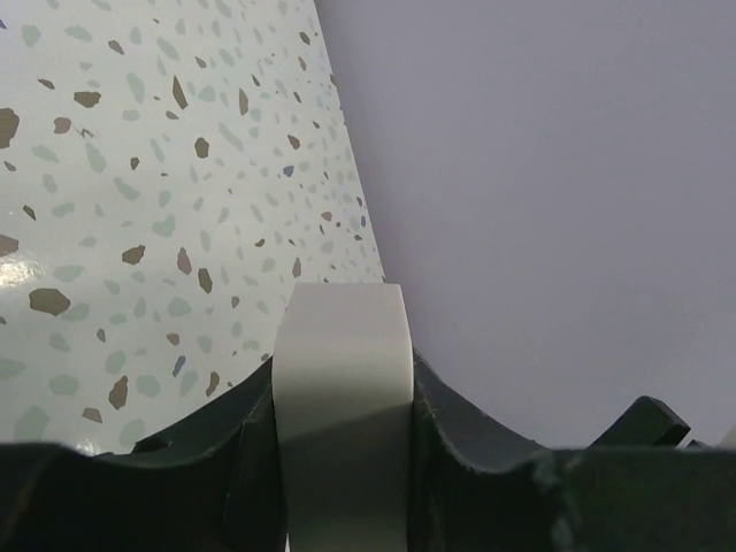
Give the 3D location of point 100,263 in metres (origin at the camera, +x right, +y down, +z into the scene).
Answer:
(-0.177, -0.010, 0.287)

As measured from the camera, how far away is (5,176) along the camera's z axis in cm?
24.9

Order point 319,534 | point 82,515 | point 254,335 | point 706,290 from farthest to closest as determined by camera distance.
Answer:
point 706,290 > point 254,335 > point 319,534 > point 82,515

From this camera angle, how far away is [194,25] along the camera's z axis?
0.387 metres

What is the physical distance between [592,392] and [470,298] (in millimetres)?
196

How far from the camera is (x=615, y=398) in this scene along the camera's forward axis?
563 mm

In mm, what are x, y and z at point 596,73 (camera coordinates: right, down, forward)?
(242, -227, 487)

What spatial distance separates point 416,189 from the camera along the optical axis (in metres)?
0.603

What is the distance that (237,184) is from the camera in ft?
1.325

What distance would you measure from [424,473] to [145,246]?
0.297 metres

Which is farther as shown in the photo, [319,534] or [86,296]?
[86,296]

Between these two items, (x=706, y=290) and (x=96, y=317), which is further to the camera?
(x=706, y=290)

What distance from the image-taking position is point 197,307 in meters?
0.347

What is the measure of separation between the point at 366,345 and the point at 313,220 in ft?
1.334

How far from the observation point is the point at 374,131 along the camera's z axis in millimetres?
607

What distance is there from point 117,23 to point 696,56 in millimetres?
528

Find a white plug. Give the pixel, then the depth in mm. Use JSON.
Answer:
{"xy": [342, 369], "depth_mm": 97}

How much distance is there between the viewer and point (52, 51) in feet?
0.923
